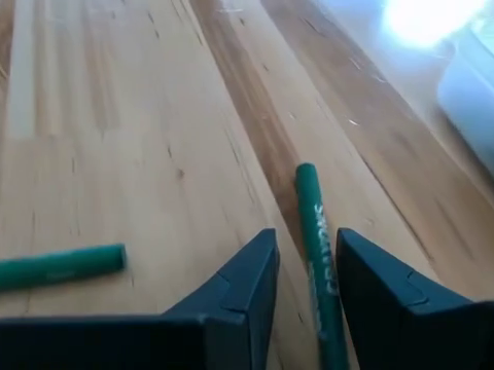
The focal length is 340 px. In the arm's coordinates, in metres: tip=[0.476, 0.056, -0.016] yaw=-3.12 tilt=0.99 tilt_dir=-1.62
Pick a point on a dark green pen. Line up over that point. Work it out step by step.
Dark green pen: pixel (312, 242)
Where the gripper would land: (302, 243)
Gap right in the picture ~ 0.003 m
Gap up in the picture ~ 0.000 m
Picture right, in the arm's axes = (cos(yaw), sin(yaw)) = (cos(-3.12), sin(-3.12)) = (-1.000, -0.022)
Picture up, in the arm's axes = (-sin(yaw), cos(yaw)) = (0.022, -1.000)
Move = gap right * picture right + gap up * picture up = 0.003 * (-1.000, -0.022) + 0.000 * (0.022, -1.000) = (-0.003, 0.000) m
Target = tip + move = (0.476, 0.056) + (-0.003, 0.000) = (0.473, 0.056) m
Length of the move = sqrt((-0.003)**2 + 0.000**2) = 0.003 m
Already lined up (within 0.02 m)? 0.003 < 0.02, so yes
